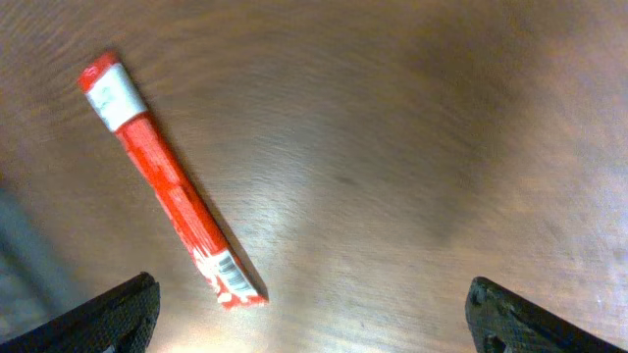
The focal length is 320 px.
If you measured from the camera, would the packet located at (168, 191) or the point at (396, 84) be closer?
The point at (396, 84) is the nearer one.
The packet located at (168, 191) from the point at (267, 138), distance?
My estimate is 7.5cm.
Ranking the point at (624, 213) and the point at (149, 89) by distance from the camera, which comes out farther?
I'd go with the point at (149, 89).
